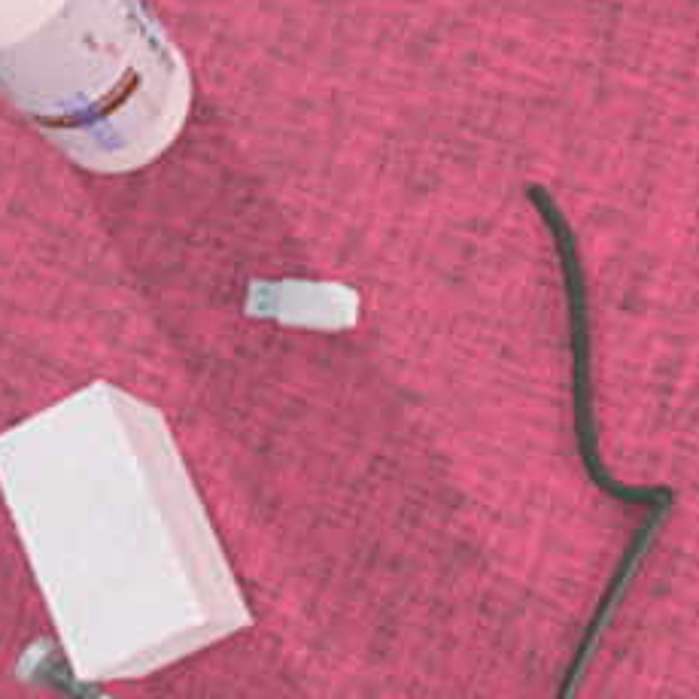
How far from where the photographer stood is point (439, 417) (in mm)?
353

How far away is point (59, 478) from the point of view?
1.061ft

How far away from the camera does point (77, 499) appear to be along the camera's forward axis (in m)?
0.320

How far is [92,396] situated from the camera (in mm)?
328

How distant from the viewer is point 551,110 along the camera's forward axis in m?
0.373

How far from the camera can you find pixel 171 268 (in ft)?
1.276

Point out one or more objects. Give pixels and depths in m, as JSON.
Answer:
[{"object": "bolt", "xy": [89, 697], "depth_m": 0.340}, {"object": "block", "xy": [117, 536], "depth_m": 0.314}, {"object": "plug", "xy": [302, 305], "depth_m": 0.365}]
